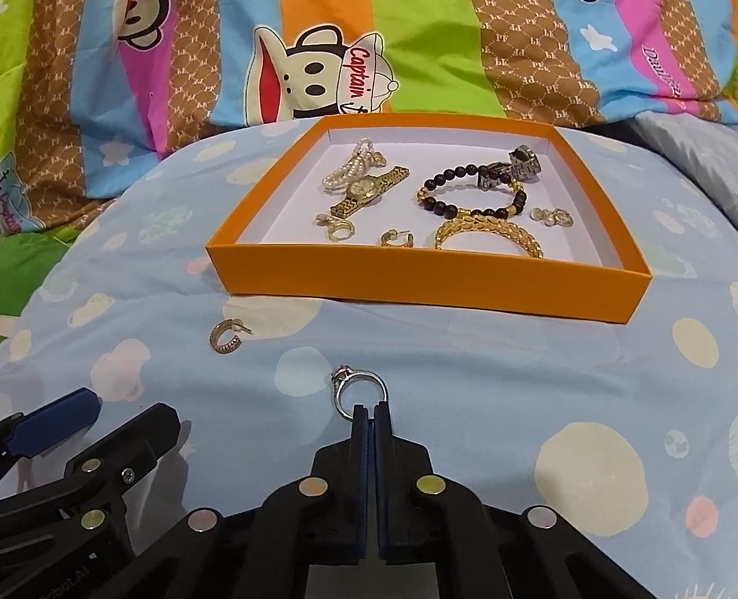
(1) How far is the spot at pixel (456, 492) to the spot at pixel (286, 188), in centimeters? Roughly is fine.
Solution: 22
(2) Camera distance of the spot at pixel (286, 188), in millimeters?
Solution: 239
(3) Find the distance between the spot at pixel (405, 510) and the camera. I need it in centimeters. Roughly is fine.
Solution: 7
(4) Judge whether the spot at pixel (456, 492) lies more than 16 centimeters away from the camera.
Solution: No.
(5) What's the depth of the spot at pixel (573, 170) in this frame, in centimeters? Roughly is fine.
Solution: 21
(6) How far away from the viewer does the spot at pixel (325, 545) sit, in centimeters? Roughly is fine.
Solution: 6
